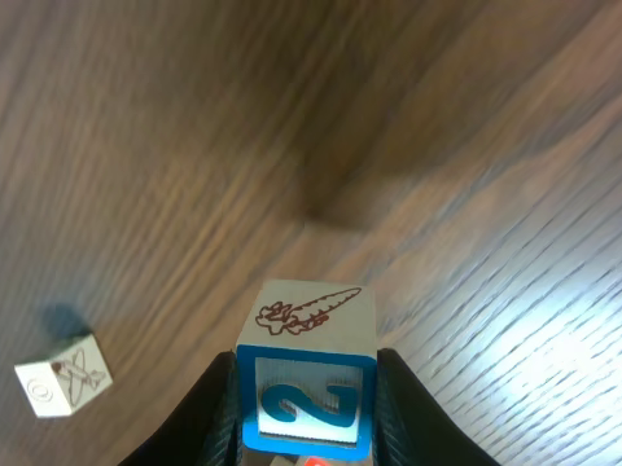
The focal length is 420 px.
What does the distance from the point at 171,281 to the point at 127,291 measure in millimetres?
30

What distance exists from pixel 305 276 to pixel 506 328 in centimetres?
7.5

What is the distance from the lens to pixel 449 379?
0.526 feet

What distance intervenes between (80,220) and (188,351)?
0.09 m

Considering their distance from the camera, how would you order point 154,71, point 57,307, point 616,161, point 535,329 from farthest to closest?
point 57,307, point 154,71, point 535,329, point 616,161

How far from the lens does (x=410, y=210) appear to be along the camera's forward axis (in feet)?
0.49

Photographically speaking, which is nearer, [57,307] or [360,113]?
[360,113]

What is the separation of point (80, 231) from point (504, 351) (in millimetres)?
199

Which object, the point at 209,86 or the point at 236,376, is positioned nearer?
the point at 236,376

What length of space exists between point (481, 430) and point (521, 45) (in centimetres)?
13.6

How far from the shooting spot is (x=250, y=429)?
8.9cm

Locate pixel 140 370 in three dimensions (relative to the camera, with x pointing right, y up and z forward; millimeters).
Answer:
(-91, -74, 221)

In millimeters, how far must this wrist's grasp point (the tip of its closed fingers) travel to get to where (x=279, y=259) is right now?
82

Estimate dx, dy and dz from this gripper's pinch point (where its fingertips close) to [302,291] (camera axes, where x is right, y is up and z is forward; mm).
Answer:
(0, 20, 10)

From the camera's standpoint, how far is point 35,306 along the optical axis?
0.786 feet

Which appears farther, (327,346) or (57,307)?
(57,307)

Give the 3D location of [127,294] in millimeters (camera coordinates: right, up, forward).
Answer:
(-93, -31, 210)

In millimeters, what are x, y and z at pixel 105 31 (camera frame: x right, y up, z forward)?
(-86, 85, 173)

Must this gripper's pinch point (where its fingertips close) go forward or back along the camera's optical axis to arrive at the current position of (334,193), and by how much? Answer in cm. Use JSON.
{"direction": "forward", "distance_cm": 6.2}

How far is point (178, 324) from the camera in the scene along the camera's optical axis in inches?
7.96

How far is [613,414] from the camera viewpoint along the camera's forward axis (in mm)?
143

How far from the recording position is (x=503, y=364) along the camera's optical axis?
151mm

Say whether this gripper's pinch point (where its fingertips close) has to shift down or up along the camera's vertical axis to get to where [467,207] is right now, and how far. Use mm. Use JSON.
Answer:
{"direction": "up", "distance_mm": 43}

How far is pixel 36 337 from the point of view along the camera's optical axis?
24.7 cm

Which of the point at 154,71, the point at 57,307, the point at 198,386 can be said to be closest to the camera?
the point at 198,386

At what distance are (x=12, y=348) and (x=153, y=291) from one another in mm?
135

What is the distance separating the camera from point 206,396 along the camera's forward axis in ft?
0.24
